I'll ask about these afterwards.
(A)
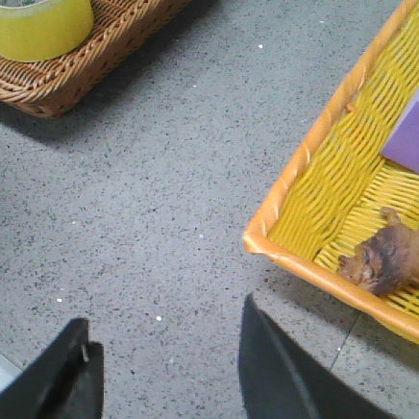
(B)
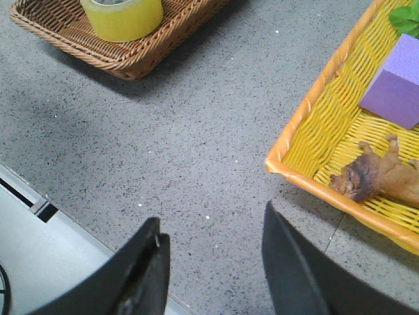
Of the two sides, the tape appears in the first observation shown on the left.
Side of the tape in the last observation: left.
